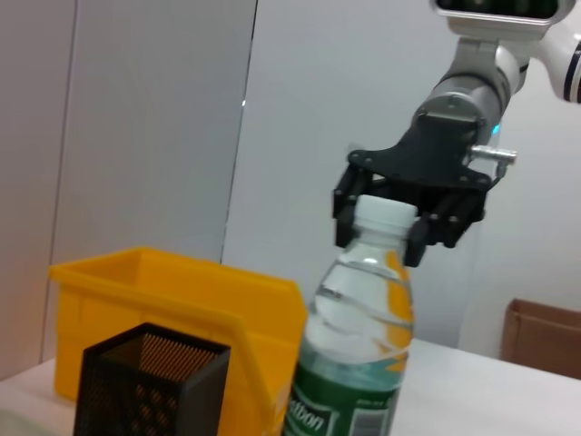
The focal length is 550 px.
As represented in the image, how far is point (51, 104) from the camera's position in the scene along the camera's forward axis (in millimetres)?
519

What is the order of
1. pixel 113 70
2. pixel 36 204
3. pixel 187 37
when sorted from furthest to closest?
pixel 187 37 → pixel 113 70 → pixel 36 204

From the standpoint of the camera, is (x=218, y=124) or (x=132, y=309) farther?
(x=218, y=124)

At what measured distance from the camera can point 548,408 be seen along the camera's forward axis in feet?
2.135

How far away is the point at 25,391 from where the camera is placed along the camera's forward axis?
20.10 inches

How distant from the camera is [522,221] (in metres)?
2.605

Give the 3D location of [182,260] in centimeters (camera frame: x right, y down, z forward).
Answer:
(-10.9, 4.3, 58.9)

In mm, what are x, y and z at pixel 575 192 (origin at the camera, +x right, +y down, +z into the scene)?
(1317, -127, 2533)

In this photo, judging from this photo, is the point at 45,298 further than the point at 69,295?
Yes

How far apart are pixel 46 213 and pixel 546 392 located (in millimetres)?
619

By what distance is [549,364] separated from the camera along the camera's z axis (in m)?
2.438

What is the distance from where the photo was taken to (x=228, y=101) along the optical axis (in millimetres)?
866

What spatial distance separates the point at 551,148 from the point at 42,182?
2473mm

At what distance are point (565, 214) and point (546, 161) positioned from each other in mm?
263

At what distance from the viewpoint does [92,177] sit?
592 mm

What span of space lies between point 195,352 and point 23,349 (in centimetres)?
24.0

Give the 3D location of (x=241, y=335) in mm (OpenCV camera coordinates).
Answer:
(-33, 89, 424)

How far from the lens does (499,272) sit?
2.654m

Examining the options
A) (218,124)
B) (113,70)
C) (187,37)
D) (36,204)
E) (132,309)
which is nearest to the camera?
(132,309)

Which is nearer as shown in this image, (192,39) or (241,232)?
(192,39)

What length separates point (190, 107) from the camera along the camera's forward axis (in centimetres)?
75.9

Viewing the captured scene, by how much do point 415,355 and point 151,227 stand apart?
0.393m

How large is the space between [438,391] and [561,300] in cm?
226.8
